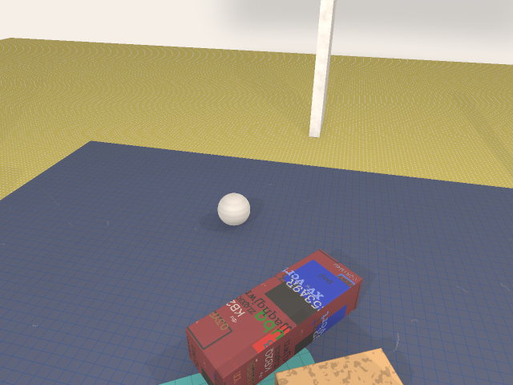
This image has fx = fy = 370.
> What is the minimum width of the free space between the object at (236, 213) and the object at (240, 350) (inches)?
3.6
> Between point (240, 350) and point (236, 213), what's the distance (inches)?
6.2
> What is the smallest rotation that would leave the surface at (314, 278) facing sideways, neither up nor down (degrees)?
90
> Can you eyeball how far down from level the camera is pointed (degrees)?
32
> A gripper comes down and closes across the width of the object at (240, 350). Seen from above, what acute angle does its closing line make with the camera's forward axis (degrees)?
38
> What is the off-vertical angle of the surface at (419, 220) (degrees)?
90
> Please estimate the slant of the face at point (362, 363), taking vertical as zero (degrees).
90
